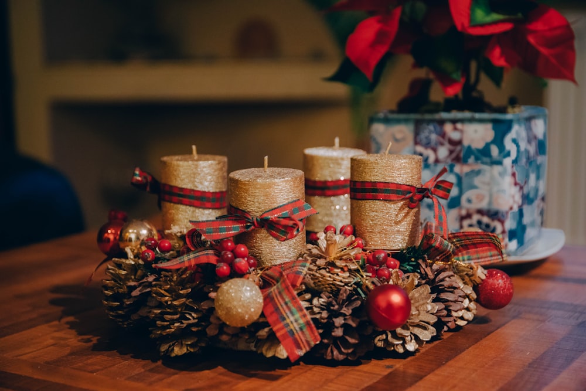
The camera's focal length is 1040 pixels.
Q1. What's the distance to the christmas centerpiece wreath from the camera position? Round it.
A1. approximately 79 cm

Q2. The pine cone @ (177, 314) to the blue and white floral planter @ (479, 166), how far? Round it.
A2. approximately 37 cm

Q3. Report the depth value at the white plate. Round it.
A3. approximately 108 cm

